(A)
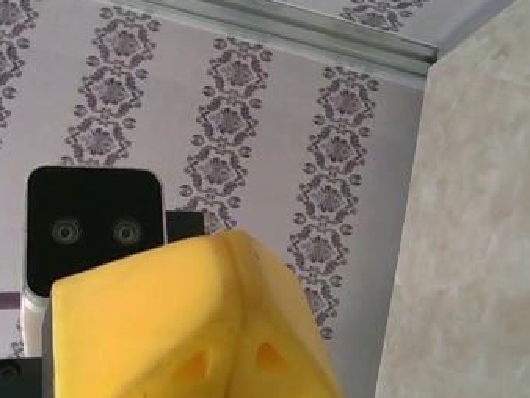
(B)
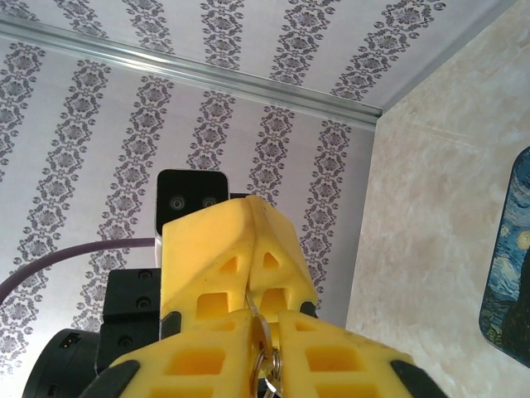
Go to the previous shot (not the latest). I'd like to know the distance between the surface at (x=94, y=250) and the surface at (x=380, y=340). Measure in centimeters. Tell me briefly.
Just about 57.1 centimetres.
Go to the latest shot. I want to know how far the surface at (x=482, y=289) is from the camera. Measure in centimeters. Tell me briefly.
31.3 centimetres.
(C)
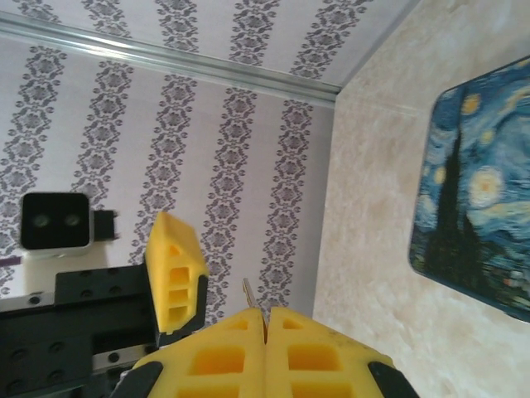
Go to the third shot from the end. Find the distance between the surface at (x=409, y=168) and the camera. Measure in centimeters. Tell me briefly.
Close to 73.8 centimetres.
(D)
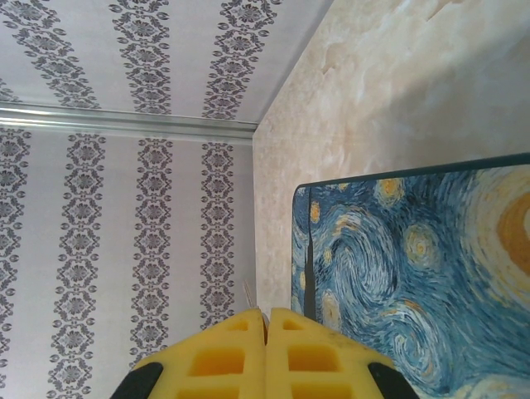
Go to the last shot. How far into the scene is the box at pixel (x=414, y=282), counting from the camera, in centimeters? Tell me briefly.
The depth is 10.7 centimetres.
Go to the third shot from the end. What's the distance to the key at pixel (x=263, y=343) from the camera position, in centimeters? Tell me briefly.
Approximately 8.8 centimetres.
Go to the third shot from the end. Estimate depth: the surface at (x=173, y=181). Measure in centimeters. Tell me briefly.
I'd estimate 19.2 centimetres.
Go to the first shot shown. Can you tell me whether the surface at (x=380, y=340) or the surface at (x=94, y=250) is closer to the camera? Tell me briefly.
The surface at (x=94, y=250) is in front.
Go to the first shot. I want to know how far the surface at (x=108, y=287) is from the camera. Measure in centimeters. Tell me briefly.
It's 10.3 centimetres away.
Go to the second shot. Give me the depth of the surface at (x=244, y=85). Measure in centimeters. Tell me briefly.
I'd estimate 70.4 centimetres.
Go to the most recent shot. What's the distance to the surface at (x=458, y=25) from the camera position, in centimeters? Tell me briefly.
18.3 centimetres from the camera.
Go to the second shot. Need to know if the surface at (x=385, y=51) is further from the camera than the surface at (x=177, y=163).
no
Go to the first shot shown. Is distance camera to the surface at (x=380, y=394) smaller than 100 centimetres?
yes
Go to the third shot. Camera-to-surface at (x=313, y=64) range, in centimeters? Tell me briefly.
About 67.4 centimetres.
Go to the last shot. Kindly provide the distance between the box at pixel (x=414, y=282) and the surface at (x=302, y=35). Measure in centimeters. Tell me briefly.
I'd say 43.0 centimetres.
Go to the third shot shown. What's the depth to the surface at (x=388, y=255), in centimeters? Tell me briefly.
It's 40.2 centimetres away.
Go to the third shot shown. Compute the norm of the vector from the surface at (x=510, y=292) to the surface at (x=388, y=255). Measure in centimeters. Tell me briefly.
25.1 centimetres
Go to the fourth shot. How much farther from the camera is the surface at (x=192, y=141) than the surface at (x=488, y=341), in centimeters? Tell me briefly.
That's about 64.3 centimetres.
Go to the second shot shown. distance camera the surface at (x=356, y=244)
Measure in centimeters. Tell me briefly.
70.3 centimetres.
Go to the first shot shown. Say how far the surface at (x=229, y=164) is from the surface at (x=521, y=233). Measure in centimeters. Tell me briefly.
My estimate is 33.9 centimetres.
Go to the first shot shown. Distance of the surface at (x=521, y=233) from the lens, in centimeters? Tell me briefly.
The depth is 45.9 centimetres.
